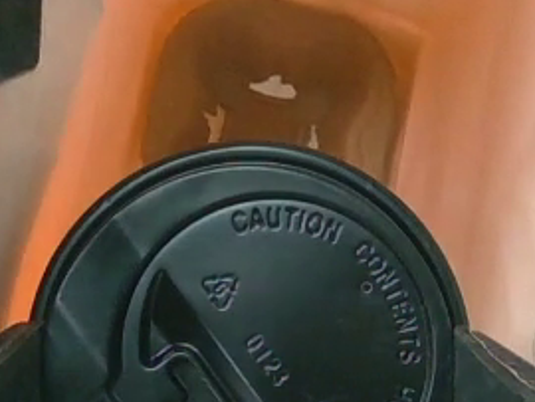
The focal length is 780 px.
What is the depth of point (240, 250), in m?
0.144
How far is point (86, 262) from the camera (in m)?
0.142
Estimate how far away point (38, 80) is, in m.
0.146
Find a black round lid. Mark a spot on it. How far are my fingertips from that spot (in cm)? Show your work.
Where the fingertips would meet: at (250, 346), depth ≈ 14.9 cm
Black round lid: at (250, 365), depth ≈ 14.4 cm
Forward = object depth - fingertip depth = 14.4 - 14.9 = -0.5 cm
Right of the fingertips ≈ 0.0 cm
Down from the fingertips ≈ 0.3 cm
Distance = √(forward² + right² + down²) = √((-0.5)² + 0.0² + 0.3²) = 0.6 cm
